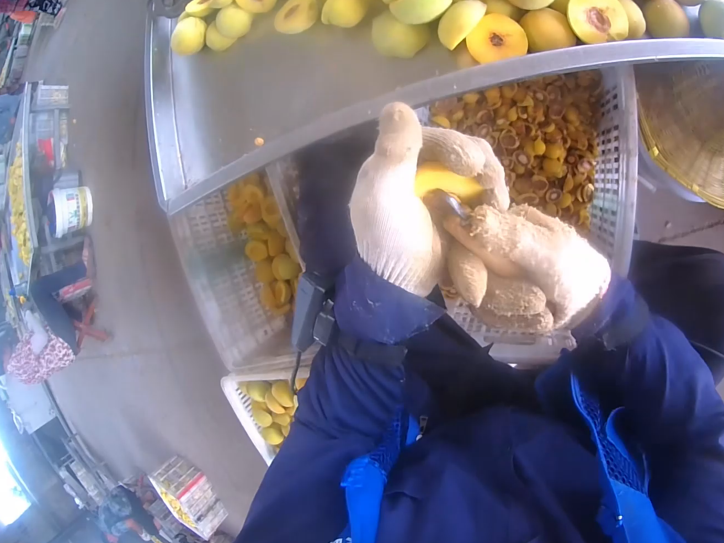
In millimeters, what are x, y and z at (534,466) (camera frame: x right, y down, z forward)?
(128, 158, 211)

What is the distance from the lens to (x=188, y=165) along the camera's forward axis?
0.51m

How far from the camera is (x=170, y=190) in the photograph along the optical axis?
0.48m

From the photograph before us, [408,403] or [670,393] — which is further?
[408,403]

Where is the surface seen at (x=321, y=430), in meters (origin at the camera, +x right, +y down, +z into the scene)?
(-0.044, 0.154, 0.306)

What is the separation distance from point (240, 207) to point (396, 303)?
2.432 feet

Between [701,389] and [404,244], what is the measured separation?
0.987 ft

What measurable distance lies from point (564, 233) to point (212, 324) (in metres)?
0.76

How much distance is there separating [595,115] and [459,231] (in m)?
0.49

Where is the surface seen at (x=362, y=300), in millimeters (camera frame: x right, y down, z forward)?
(0, 21, 254)

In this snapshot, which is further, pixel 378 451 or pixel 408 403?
pixel 408 403

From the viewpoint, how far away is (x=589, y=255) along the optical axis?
0.721 feet

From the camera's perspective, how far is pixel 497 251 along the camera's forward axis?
0.22 meters

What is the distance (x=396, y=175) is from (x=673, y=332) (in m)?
0.28

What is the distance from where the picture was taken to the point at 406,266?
0.23 meters

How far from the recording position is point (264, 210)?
2.753 ft

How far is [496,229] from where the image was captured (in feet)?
0.69

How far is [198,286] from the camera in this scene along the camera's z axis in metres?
0.76

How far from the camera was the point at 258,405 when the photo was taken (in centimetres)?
78.6

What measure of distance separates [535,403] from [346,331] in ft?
0.75
